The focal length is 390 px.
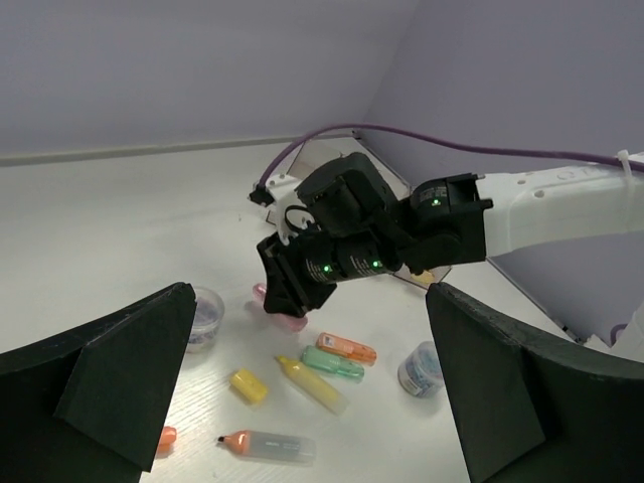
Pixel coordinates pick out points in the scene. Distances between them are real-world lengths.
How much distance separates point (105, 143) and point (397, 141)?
658 mm

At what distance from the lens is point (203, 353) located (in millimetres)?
458

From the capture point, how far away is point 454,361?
0.398 feet

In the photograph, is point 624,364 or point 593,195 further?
point 593,195

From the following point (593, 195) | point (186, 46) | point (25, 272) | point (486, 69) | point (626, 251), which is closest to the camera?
point (593, 195)

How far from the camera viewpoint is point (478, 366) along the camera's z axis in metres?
0.102

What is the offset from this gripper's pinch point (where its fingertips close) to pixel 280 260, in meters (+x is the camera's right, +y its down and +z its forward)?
(-0.043, -0.002, 0.280)

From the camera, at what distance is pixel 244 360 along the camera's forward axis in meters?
0.471

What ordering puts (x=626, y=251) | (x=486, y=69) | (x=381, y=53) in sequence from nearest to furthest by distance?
(x=626, y=251) → (x=486, y=69) → (x=381, y=53)

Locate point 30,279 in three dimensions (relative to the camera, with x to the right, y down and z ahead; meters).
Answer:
(-0.334, 0.037, 0.442)

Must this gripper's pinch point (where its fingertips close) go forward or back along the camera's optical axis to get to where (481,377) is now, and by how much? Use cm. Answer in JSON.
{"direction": "back", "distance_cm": 4.9}

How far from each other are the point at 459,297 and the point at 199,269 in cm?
47.2

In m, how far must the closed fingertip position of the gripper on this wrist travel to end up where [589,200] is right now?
0.276

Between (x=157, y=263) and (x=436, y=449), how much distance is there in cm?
42.8

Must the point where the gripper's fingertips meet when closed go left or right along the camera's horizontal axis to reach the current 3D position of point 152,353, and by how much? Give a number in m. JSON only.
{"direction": "left", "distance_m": 0.045}

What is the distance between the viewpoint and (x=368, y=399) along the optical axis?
497mm

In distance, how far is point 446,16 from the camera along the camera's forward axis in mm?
834

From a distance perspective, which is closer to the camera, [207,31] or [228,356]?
[228,356]

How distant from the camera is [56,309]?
430 mm

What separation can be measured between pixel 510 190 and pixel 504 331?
270mm

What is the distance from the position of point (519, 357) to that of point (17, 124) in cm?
70.0

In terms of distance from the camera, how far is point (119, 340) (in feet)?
0.320

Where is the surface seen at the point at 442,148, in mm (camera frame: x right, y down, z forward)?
(272, -229, 911)

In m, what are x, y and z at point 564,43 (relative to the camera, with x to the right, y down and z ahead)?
(0.426, -0.362, 0.693)

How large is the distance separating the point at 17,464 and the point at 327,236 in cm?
34.5

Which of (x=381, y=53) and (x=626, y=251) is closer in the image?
(x=626, y=251)

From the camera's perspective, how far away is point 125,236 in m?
0.532
